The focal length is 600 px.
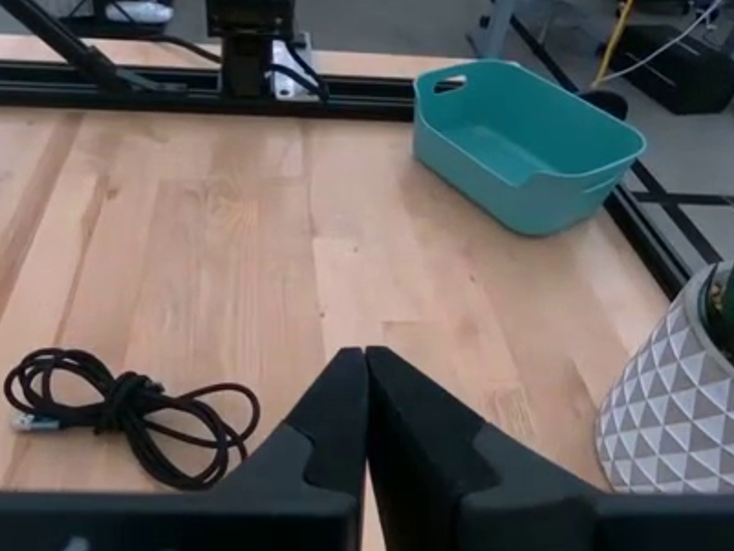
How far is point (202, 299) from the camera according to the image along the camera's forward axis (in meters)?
0.433

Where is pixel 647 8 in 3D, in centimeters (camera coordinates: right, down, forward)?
(156.9, -151.3, 348.4)

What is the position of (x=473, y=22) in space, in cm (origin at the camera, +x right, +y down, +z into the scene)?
(56.1, -136.1, 323.1)

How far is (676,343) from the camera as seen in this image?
1.059 feet

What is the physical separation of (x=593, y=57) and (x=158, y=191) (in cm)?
300.0

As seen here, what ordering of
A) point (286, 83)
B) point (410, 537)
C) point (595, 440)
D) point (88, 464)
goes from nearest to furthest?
point (410, 537) < point (88, 464) < point (595, 440) < point (286, 83)

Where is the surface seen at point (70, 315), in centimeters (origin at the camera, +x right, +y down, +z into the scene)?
(-21.2, 2.9, 40.0)

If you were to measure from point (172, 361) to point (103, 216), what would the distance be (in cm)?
17.1

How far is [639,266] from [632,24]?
10.091ft

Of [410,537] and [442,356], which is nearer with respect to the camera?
[410,537]

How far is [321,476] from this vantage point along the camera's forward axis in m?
0.060

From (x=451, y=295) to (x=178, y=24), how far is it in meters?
2.670

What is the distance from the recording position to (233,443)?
1.104ft

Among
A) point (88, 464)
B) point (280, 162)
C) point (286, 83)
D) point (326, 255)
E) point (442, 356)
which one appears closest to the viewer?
point (88, 464)

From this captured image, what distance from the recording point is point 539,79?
2.018ft

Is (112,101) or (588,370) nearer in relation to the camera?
(588,370)

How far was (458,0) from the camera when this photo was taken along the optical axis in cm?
347.8

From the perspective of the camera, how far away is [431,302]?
1.536 ft

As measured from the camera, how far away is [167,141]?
1.892 ft

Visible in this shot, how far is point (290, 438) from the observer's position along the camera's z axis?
6.9 centimetres

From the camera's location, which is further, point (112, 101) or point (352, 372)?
point (112, 101)

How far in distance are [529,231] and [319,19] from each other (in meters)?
2.810

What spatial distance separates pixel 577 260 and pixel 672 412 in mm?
230
